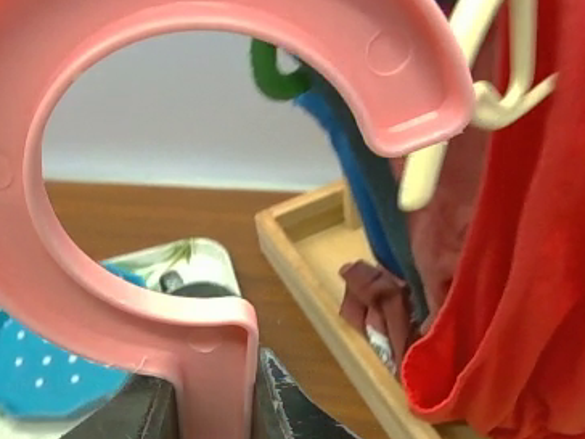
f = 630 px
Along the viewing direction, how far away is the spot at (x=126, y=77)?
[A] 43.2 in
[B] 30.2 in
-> [B]
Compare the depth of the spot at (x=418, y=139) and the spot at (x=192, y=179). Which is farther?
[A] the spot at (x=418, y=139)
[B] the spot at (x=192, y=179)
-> [B]
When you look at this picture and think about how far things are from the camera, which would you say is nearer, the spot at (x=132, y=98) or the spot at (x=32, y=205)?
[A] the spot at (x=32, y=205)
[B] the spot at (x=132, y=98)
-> [A]
